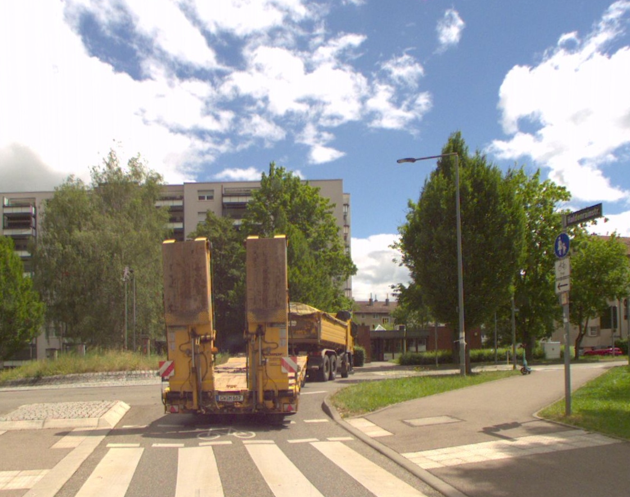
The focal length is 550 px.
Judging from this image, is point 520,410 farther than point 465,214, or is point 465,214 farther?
point 465,214

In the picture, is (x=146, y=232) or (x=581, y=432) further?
(x=146, y=232)

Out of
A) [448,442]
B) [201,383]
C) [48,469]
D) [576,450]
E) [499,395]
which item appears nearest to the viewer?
[48,469]

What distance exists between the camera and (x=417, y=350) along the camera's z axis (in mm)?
58095

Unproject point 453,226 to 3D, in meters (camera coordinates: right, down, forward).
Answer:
(5.27, -0.71, 22.57)

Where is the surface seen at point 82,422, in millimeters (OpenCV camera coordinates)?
(-4376, 3188, 9456)

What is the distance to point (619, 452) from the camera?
21.0ft

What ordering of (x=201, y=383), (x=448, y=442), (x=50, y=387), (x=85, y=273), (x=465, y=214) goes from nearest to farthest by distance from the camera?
1. (x=448, y=442)
2. (x=201, y=383)
3. (x=50, y=387)
4. (x=465, y=214)
5. (x=85, y=273)

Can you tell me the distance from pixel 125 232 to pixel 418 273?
1237 inches

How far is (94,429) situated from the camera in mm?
8962

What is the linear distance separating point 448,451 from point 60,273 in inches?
1785

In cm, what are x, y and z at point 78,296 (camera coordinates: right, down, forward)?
(-2163, 425, 4745)

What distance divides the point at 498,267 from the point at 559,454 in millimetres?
16545

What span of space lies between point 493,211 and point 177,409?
1656 centimetres

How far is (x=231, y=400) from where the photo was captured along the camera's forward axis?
9754mm

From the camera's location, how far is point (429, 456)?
6.83 metres

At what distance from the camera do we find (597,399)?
36.5 ft

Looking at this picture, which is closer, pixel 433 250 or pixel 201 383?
pixel 201 383

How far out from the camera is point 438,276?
22.8m

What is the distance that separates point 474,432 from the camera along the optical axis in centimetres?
812

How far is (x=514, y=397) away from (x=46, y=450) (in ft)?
32.2

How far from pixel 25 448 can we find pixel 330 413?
5.95 metres

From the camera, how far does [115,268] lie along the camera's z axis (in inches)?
1747
